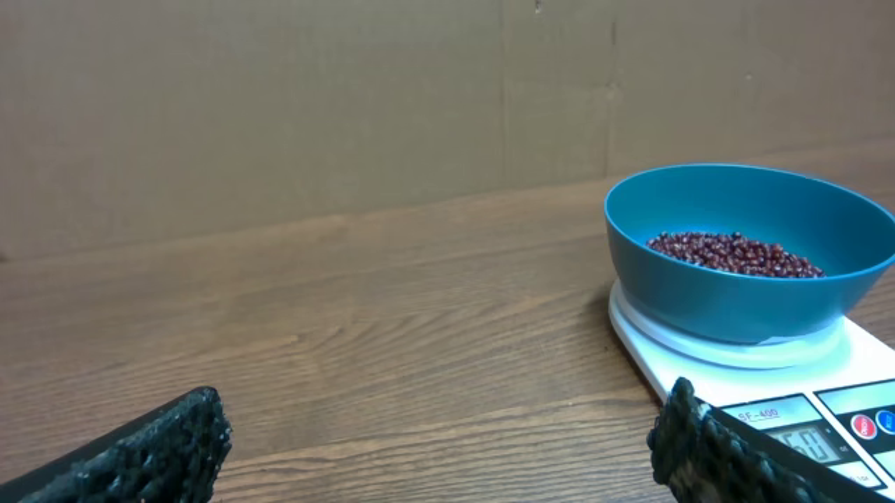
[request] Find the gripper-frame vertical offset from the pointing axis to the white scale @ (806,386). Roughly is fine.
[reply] The TCP, moving up or down in the gripper frame to center on the white scale @ (806,386), needs to go 12cm down.
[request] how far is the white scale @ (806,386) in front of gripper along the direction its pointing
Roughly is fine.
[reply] Around 14cm to go.
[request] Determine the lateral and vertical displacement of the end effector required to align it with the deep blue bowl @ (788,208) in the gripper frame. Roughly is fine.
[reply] The in-plane displacement from the gripper axis to the deep blue bowl @ (788,208) amounts to 26cm right and 5cm down.
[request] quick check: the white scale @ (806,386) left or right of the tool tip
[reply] Right, judging by the image.
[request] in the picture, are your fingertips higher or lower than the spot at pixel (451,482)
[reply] In the picture, the fingertips appear higher than the spot at pixel (451,482).
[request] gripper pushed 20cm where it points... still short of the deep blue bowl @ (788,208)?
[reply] Yes
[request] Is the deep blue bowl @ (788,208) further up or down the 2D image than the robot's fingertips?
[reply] In the 2D image, the deep blue bowl @ (788,208) appears further up.
